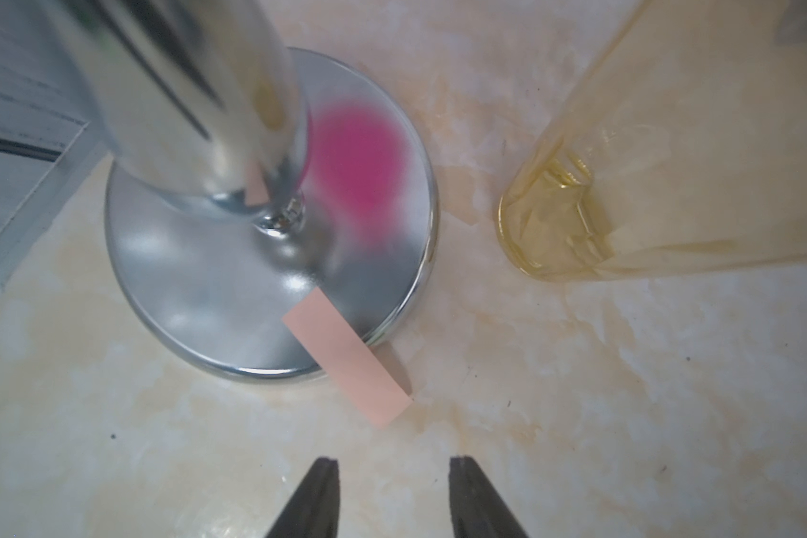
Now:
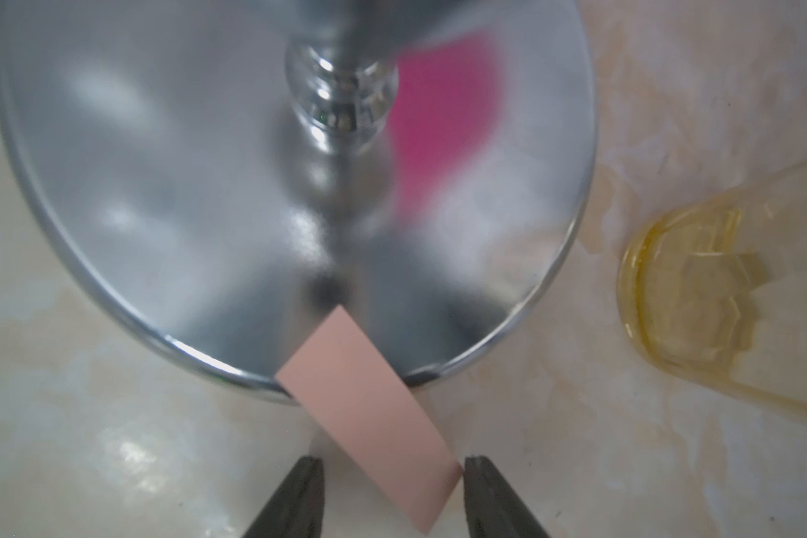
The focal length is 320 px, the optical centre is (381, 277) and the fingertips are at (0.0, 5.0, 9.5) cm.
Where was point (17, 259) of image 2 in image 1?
[139, 354]
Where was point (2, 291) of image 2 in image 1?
[136, 374]
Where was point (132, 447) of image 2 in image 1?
[225, 438]
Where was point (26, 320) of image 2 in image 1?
[151, 386]
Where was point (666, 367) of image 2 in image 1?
[554, 278]
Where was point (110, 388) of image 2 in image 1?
[203, 409]
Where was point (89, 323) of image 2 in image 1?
[183, 377]
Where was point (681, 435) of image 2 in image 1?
[586, 321]
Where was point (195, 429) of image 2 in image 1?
[257, 419]
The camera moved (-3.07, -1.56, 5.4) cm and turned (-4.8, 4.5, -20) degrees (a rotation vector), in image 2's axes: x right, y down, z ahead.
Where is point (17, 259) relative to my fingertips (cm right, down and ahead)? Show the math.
In image 1: (139, 354)
Lens distortion: small
Corrected for the turn = (139, 354) rotated by (4.8, -4.5, 20) degrees = (91, 234)
Disparity in x = 91 - 17 = 74 px
Pixels from centre = 91 - 381 = -290 px
Depth = (focal length * move right - pixels from centre * move ahead) / disparity = (320 * (-3.07) - (-290) * 5.4) / 74 = (-982.4 - (-1566)) / 74 = 583.6 / 74 = 7.9 cm
Right of the camera = (x - centre x) * depth / focal length = (17 - 381) * 7.9 / 320 = -9.0 cm
Down from the camera = (y - centre y) * depth / focal length = (259 - 277) * 7.9 / 320 = -0.4 cm
From the fingertips = (right, down, depth) - fingertips = (-9.0, -0.4, 7.9) - (0.0, 5.0, 9.5) = (-9.0, -5.4, -1.6) cm
Between the fingers? no
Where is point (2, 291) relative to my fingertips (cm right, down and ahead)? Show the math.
In image 1: (136, 374)
Lens distortion: small
Corrected for the turn = (136, 374) rotated by (4.8, -4.5, 20) degrees = (81, 253)
Disparity in x = 81 - 2 = 79 px
Pixels from centre = 81 - 381 = -300 px
Depth = (focal length * move right - pixels from centre * move ahead) / disparity = (320 * (-3.07) - (-300) * 5.4) / 79 = (-982.4 - (-1620)) / 79 = 637.6 / 79 = 8.1 cm
Right of the camera = (x - centre x) * depth / focal length = (2 - 381) * 8.1 / 320 = -9.6 cm
Down from the camera = (y - centre y) * depth / focal length = (291 - 277) * 8.1 / 320 = 0.4 cm
From the fingertips = (right, down, depth) - fingertips = (-9.6, 0.4, 8.1) - (0.0, 5.0, 9.5) = (-9.6, -4.6, -1.4) cm
Between the fingers? no
